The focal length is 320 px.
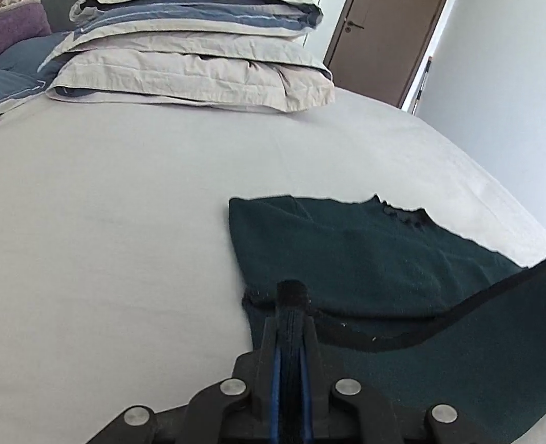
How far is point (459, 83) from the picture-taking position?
6.766 feet

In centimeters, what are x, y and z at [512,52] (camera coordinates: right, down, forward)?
(166.2, -124.1, 149.4)

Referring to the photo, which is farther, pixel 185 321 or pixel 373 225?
pixel 373 225

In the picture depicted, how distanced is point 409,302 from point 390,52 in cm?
284.3

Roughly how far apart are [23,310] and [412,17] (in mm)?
3151

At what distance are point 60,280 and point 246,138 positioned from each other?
450 millimetres

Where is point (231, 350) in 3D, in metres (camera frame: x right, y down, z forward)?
(-0.033, 0.100, 0.232)

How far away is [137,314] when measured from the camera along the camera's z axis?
232mm

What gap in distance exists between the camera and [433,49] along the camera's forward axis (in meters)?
2.337

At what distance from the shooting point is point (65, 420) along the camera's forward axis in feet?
0.467

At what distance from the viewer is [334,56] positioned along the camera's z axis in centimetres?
247.9

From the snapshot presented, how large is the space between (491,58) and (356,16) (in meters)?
1.197

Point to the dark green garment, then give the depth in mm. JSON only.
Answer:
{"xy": [364, 257], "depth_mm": 345}

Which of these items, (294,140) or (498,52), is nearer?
(294,140)

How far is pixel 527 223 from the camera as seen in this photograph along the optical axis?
72.8 cm

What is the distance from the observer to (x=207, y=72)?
686 millimetres

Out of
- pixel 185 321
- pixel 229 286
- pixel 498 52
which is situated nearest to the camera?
pixel 185 321

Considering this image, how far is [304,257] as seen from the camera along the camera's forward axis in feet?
1.078
